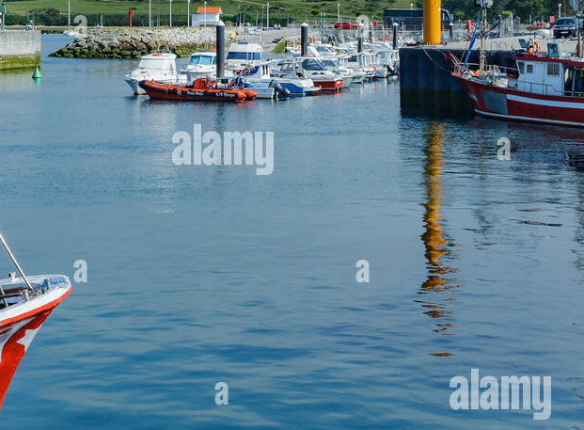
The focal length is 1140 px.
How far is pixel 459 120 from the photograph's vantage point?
228 feet

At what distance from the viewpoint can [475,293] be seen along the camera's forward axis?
23.9 meters

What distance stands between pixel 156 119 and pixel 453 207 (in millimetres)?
35412

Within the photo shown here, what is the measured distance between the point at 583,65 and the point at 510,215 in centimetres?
2909

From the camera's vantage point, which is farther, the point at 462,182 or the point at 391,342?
the point at 462,182

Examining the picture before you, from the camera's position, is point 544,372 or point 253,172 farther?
point 253,172

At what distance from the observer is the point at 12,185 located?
3965 cm

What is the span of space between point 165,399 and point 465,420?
14.4ft

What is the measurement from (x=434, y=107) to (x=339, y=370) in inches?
2443

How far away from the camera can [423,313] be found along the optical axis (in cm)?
2212

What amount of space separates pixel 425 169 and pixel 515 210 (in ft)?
34.2

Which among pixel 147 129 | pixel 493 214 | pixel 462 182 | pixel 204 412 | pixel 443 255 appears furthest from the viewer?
pixel 147 129

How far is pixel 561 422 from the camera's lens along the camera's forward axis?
53.5ft

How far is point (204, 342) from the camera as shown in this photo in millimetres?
20035

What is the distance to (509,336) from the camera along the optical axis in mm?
20596

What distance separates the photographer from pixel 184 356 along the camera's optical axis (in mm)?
19207

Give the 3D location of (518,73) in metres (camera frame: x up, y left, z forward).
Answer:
(8.22, -13.15, 67.16)

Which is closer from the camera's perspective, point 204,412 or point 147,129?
point 204,412

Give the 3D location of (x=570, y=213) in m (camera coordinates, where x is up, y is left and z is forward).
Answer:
(0.06, -8.30, 34.70)

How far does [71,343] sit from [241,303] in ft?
13.3

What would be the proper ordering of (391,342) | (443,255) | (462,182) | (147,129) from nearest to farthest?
(391,342) < (443,255) < (462,182) < (147,129)

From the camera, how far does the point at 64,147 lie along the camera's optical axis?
52592 millimetres

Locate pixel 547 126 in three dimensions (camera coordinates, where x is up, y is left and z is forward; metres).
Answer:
(4.81, -13.85, 62.85)
